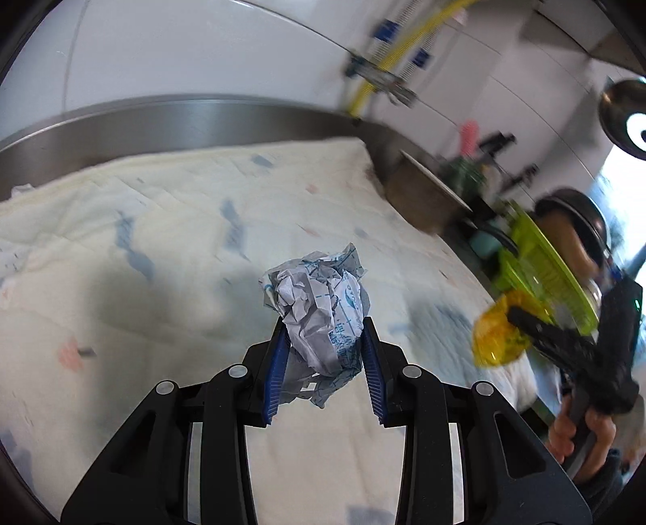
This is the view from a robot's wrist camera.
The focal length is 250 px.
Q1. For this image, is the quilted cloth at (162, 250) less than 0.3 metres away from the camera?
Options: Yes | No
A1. Yes

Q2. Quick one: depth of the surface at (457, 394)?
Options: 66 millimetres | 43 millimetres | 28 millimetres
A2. 66 millimetres

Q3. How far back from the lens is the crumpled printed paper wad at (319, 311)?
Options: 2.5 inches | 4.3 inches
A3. 4.3 inches

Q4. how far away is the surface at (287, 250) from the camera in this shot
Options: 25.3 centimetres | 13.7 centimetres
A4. 25.3 centimetres

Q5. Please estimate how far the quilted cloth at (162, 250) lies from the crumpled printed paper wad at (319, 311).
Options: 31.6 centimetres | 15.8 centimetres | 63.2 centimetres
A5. 15.8 centimetres

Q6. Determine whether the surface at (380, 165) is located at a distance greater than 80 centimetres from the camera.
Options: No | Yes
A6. No

